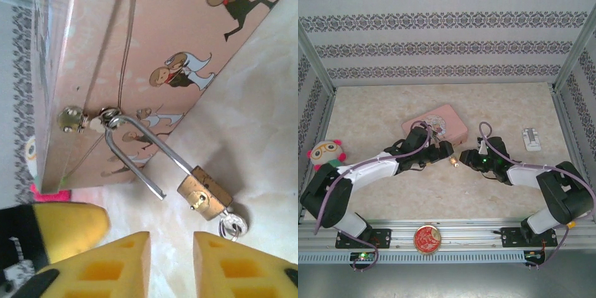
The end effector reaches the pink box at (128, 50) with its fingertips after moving 1.9cm left, 6.6cm up and 4.8cm forward.
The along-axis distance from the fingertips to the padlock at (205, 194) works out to 3.5cm.
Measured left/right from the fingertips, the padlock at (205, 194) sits 1.7cm right.
